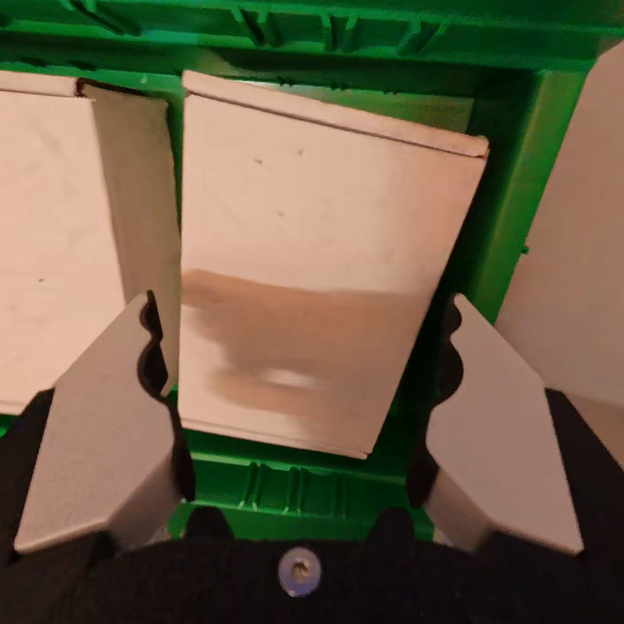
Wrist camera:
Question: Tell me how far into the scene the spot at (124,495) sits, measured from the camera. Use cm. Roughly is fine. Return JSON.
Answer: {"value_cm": 6}

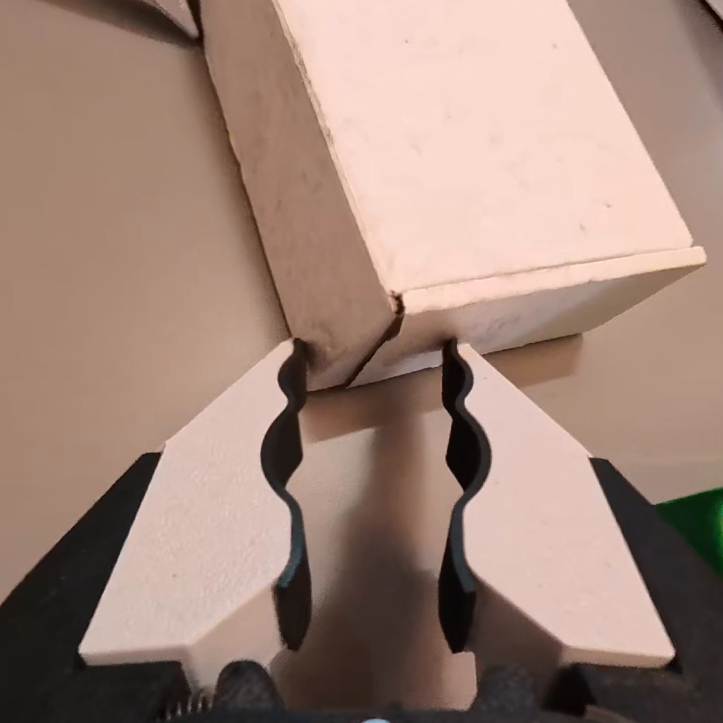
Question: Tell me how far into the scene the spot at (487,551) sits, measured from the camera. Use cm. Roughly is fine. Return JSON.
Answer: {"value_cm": 7}

